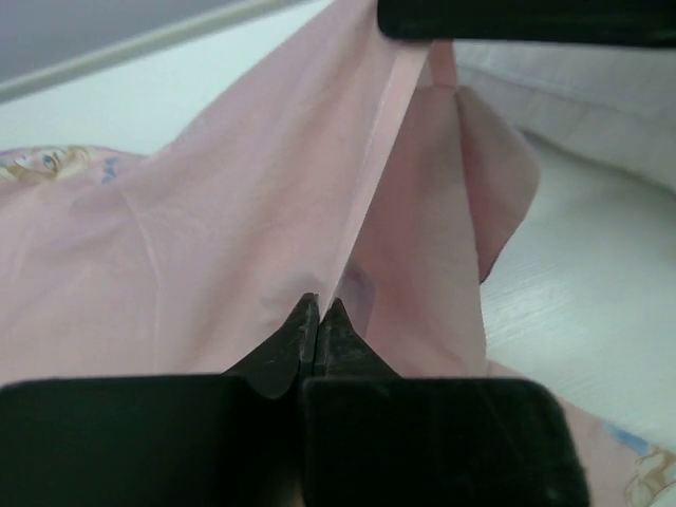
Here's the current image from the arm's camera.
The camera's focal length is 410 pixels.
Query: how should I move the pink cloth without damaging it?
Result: Keep a gentle pinch on the fabric and lift slowly so it doesn't snag or stretch.
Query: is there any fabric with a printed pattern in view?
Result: Yes, there are patterned bits of fabric near the left and bottom-right edges.
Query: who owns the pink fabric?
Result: Can't tell from the photo.
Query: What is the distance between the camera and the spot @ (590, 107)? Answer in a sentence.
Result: In camera coordinates, the spot @ (590, 107) has a depth of 289 millimeters.
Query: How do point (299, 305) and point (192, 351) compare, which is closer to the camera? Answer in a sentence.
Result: Of point (299, 305) and point (192, 351), the one in front from the camera's view is point (299, 305).
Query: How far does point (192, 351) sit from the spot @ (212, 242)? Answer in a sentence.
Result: The spot @ (212, 242) and point (192, 351) sit about 83 millimeters from each other.
